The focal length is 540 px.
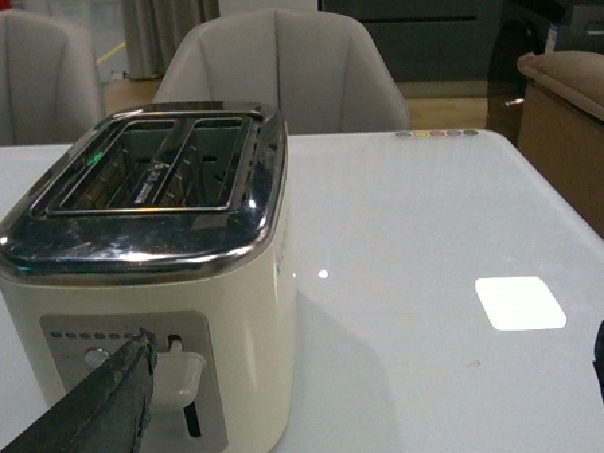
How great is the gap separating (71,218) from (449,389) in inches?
12.07

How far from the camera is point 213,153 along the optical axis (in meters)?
0.43

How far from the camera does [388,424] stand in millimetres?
397

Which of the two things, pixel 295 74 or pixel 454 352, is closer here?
pixel 454 352

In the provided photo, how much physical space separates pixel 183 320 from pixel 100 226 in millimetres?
66

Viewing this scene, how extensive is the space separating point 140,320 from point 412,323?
0.29 metres

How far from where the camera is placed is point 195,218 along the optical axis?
279 mm

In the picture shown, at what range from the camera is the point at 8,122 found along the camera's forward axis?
102.2cm

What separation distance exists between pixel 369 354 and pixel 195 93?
672 mm

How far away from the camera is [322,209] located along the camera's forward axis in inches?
26.31

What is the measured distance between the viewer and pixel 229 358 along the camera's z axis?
27.8cm

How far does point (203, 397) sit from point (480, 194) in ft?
1.69

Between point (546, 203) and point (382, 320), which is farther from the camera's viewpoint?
point (546, 203)

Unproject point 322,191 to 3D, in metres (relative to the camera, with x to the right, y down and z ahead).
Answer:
(0.027, -0.046, 0.706)

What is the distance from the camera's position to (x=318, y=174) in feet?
2.46

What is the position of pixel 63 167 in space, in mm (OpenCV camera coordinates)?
(-152, -38, 343)

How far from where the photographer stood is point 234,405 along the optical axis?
29.6 cm

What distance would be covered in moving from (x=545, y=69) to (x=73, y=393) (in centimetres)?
172.1

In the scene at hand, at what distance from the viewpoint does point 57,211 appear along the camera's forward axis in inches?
11.32

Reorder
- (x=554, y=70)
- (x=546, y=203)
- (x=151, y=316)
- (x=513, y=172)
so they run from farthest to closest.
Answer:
(x=554, y=70)
(x=513, y=172)
(x=546, y=203)
(x=151, y=316)

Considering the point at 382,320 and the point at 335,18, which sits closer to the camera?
the point at 382,320

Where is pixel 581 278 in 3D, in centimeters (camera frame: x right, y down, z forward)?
(28.5, 5.3, 53.8)

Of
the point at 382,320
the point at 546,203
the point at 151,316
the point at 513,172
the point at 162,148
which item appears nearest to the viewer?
the point at 151,316
